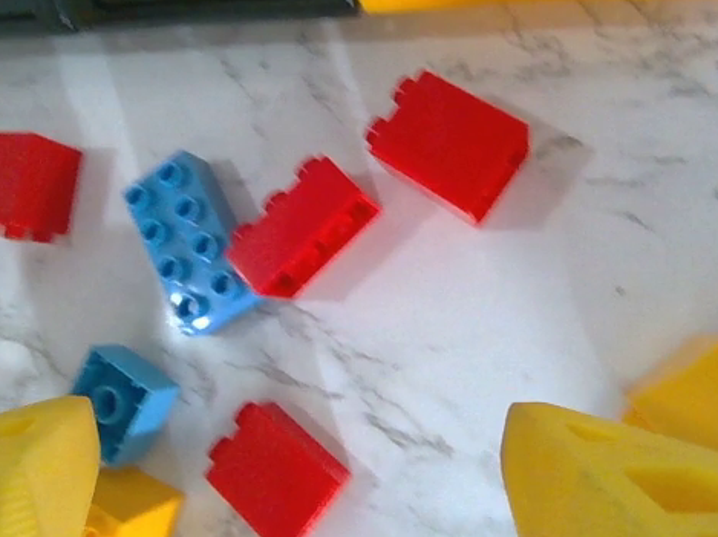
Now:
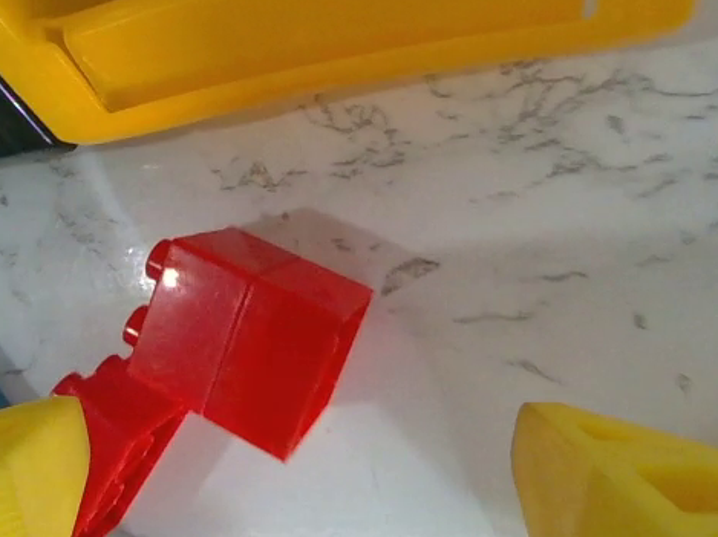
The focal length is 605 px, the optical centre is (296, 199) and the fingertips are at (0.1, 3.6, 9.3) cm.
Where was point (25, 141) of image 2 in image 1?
[333, 3]
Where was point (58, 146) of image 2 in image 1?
[356, 8]
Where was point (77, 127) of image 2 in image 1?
out of view
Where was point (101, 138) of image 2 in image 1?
[384, 8]
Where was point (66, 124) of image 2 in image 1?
out of view
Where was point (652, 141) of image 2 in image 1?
out of view
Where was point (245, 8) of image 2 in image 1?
out of view
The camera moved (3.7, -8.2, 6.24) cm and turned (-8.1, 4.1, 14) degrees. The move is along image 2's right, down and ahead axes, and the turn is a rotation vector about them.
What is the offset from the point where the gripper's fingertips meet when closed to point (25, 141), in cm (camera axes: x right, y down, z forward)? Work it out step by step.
Match in image 1: (333, 3)
Lens distortion: small
With the camera's turn undone = (333, 3) rotated by (8.1, -4.1, -14) degrees = (229, -94)
Parallax in y = -94 - 141 = -235 px
Pixels from centre = -94 - 199 = -293 px
Depth = (focal length * move down - pixels from centre * move ahead) / parallax = (605 * (-8.2) - (-293) * 6.24) / (-235) = (-4961 - (-1828.32)) / (-235) = -3132.68 / (-235) = 13.3 cm
Right of the camera = (x - centre x) * depth / focal length = (25 - 296) * 13.3 / 605 = -6.0 cm
Down from the camera = (y - centre y) * depth / focal length = (141 - 199) * 13.3 / 605 = -1.3 cm
From the fingertips = (right, down, depth) - fingertips = (-6.0, -1.3, 13.3) - (0.1, 3.6, 9.3) = (-6.1, -4.9, 4.0) cm
Would closing now pinch that exact spot? no
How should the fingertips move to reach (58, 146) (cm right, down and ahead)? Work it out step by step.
Match in image 1: (356, 8)
Lens distortion: small
With the camera's turn undone = (356, 8) rotated by (8.1, -4.1, -14) degrees = (254, -94)
Parallax in y = -94 - 146 = -240 px
Pixels from centre = -94 - 199 = -293 px
Depth = (focal length * move down - pixels from centre * move ahead) / parallax = (605 * (-8.2) - (-293) * 6.24) / (-240) = (-4961 - (-1828.32)) / (-240) = -3132.68 / (-240) = 13.1 cm
Right of the camera = (x - centre x) * depth / focal length = (58 - 296) * 13.1 / 605 = -5.2 cm
Down from the camera = (y - centre y) * depth / focal length = (146 - 199) * 13.1 / 605 = -1.1 cm
From the fingertips = (right, down, depth) - fingertips = (-5.2, -1.1, 13.1) - (0.1, 3.6, 9.3) = (-5.3, -4.7, 3.8) cm
Would closing now pinch that exact spot? no
